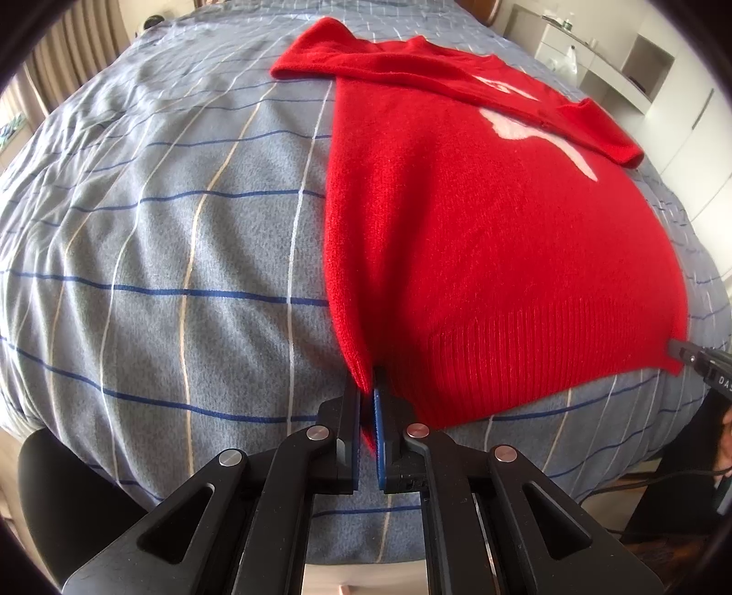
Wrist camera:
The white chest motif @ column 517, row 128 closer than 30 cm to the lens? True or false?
True.
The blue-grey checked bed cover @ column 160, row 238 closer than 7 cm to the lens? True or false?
False.
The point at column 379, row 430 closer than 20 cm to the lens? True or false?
True.
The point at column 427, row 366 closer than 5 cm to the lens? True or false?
False.
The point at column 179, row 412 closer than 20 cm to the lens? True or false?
True.
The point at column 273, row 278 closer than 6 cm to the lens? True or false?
False.
